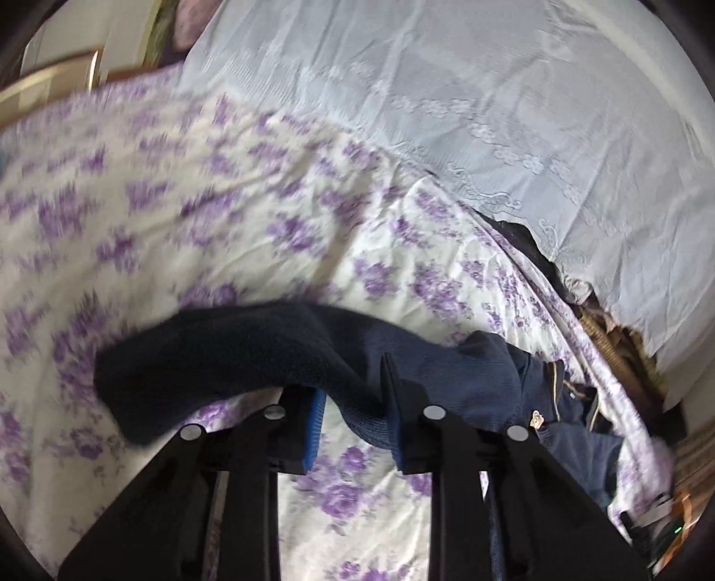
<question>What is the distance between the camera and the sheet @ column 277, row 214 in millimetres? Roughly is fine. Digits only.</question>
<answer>240</answer>
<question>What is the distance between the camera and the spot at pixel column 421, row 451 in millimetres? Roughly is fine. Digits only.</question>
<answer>67</answer>
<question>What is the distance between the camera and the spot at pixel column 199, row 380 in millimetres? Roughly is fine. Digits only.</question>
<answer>114</answer>
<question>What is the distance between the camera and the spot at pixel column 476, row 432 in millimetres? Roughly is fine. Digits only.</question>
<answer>68</answer>
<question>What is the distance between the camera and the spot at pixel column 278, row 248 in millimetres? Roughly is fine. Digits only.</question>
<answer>213</answer>
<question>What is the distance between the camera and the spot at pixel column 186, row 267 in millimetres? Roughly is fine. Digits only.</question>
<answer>164</answer>
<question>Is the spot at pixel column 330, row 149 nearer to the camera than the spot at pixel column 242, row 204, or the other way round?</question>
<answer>spot at pixel column 242, row 204</answer>
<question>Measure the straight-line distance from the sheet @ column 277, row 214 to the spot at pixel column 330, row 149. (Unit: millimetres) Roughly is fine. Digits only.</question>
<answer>217</answer>
